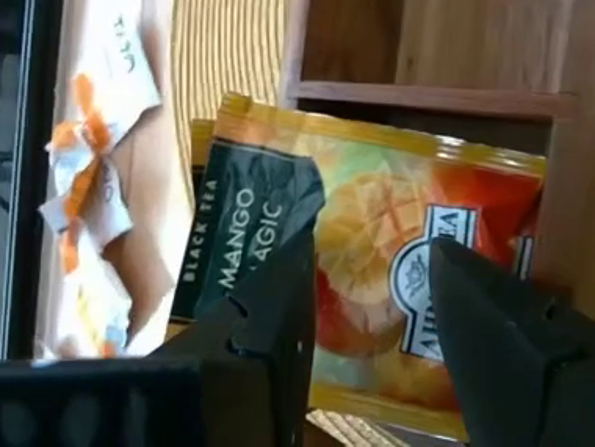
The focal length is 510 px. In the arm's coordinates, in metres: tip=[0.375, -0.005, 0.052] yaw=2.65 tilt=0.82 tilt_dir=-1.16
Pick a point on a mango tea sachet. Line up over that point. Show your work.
Mango tea sachet: at (368, 259)
Going straight down, the gripper lands at: (380, 258)
Offset right in the image ~ 0.000 m
Offset up in the image ~ 0.000 m
Image right, in the arm's axes = (cos(yaw), sin(yaw)) = (cos(2.65), sin(2.65)) = (-0.882, 0.472)
Image up, in the arm's axes = (-sin(yaw), cos(yaw)) = (-0.472, -0.882)
Move = offset right * image right + offset up * image up = 0.000 * (-0.882, 0.472) + 0.000 * (-0.472, -0.882) = (0.000, 0.000) m
Goal = tip + move = (0.375, -0.005) + (0.000, 0.000) = (0.375, -0.005) m
Length of the move = sqrt(0.000**2 + 0.000**2) = 0.000 m
Lined up before moving (within 0.02 m)? 0.000 < 0.02, so yes
